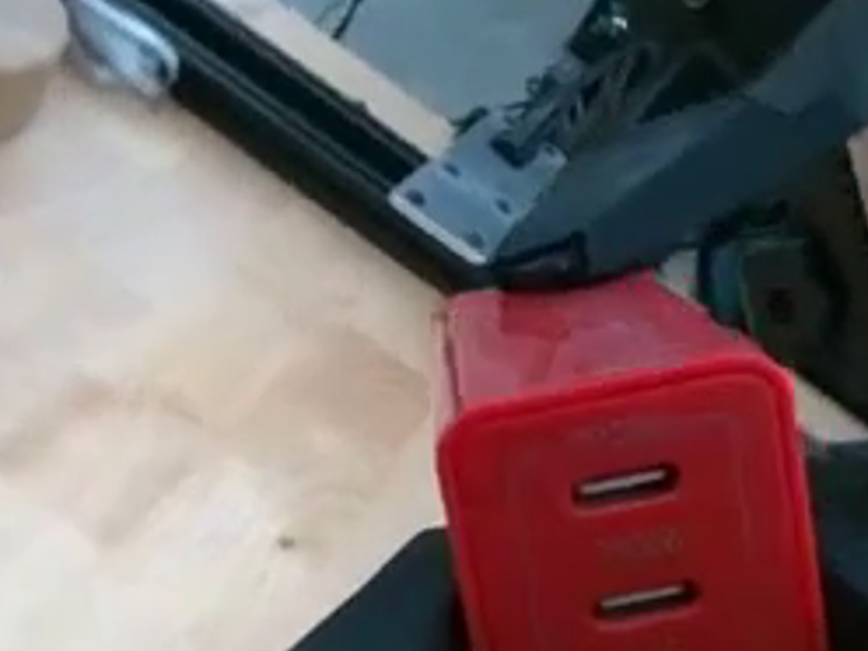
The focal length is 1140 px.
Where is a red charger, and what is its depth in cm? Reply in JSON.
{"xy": [621, 442], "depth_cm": 8.6}
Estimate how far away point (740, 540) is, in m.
0.088
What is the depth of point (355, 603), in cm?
8.7
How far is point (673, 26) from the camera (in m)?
0.173
